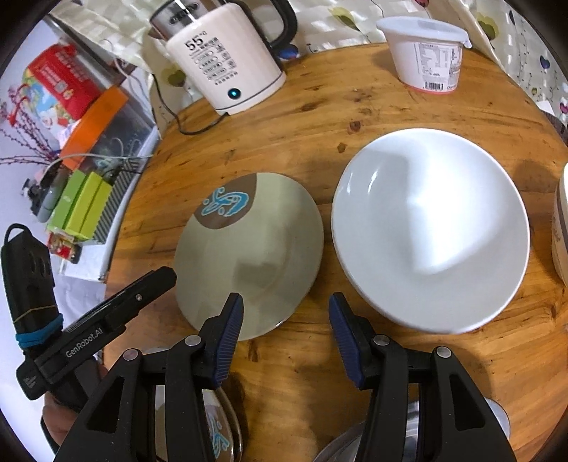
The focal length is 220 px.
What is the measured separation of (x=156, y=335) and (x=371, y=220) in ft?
0.811

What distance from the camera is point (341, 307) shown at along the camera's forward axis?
10.1 cm

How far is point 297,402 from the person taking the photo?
5.01 inches

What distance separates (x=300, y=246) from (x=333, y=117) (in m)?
0.164

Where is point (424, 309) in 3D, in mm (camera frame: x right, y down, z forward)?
(60, 29, 75)

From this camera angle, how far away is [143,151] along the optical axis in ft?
1.556

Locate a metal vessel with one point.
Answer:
(341, 444)

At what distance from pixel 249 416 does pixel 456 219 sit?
20.6 centimetres

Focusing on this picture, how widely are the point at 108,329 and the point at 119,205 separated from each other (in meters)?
0.444

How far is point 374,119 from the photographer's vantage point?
193mm

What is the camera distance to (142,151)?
475mm

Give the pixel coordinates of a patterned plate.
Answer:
(217, 426)

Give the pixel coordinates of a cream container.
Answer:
(561, 227)

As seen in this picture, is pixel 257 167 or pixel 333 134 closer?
pixel 333 134

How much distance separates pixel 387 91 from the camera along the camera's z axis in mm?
203

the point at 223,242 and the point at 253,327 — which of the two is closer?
the point at 253,327

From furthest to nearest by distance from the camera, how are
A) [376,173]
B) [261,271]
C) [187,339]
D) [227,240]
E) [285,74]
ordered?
[285,74] > [227,240] > [261,271] > [376,173] > [187,339]

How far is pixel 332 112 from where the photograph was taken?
22.1cm

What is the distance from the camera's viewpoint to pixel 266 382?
5.58 inches

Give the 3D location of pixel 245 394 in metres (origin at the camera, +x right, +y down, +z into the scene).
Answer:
(-0.031, 0.124, 0.143)
